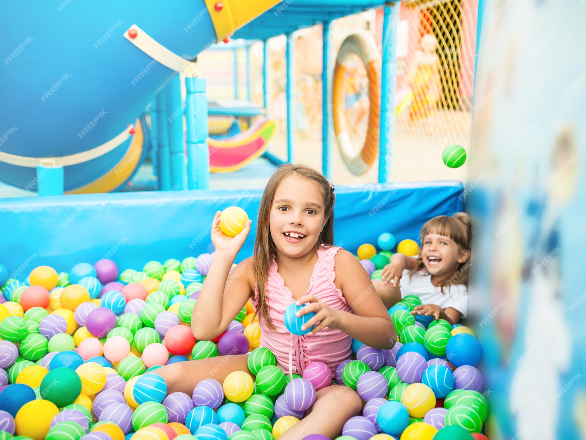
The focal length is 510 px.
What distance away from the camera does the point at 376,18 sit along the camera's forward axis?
6.10 metres

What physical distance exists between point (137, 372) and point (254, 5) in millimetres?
1747

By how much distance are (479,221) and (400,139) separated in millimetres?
6173

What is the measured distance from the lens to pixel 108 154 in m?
3.46

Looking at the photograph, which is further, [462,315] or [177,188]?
[177,188]

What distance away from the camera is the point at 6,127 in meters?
2.38

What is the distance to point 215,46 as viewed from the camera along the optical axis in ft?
29.6

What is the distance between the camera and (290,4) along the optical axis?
3.50 m

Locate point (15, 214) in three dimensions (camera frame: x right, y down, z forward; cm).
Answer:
(-112, -2, 207)

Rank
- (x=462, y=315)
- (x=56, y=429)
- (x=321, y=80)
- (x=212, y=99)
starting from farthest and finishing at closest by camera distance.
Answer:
1. (x=212, y=99)
2. (x=321, y=80)
3. (x=462, y=315)
4. (x=56, y=429)

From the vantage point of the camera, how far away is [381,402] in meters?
1.34

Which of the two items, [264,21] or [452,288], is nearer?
[452,288]

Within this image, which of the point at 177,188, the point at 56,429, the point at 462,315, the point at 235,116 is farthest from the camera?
the point at 235,116

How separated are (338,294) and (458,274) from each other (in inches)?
32.2

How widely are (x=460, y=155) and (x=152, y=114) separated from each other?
2.71 m

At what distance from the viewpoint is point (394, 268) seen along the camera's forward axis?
6.19 feet

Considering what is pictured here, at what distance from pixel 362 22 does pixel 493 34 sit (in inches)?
179

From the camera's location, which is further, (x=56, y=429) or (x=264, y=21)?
(x=264, y=21)

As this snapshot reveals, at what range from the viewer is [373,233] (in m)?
2.55

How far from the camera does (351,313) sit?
56.9 inches

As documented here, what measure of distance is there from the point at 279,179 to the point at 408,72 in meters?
3.98

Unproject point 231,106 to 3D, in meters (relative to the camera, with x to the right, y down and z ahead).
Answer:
(-0.82, -1.52, 6.85)

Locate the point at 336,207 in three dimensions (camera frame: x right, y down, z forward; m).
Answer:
(0.20, -0.06, 2.39)
